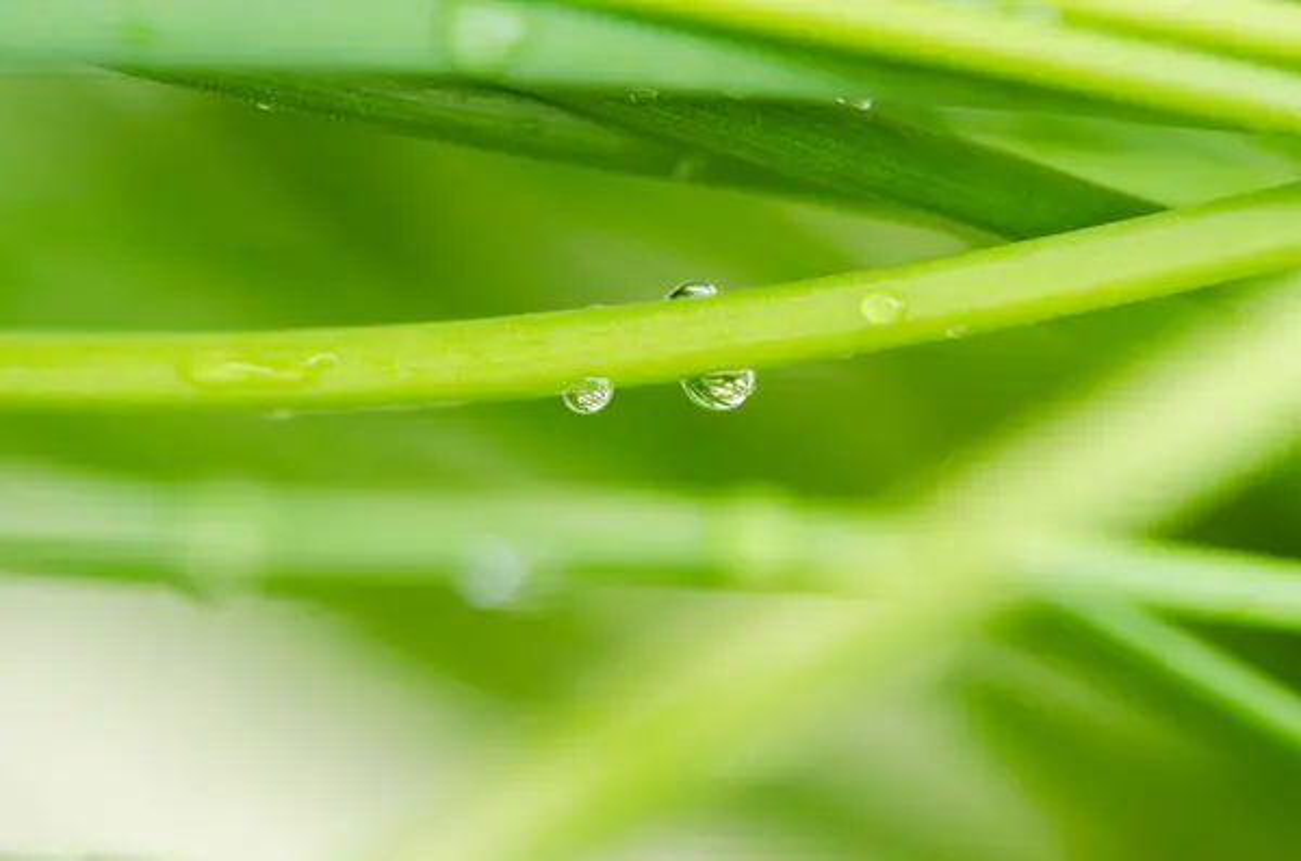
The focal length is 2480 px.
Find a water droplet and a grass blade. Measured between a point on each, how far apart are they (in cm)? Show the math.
Water droplet: at (256, 371), depth: about 9.3 cm
Grass blade: at (881, 161), depth: about 10.3 cm
Offset across the image: about 2.6 cm
Depth offset = 10.3 - 9.3 = 1.0 cm
Straight-line distance = sqrt(offset across the image^2 + depth offset^2) = sqrt(2.6^2 + 1.0^2) = 2.8 cm
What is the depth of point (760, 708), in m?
0.097
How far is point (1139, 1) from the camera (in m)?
0.094
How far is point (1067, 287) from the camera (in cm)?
9.5
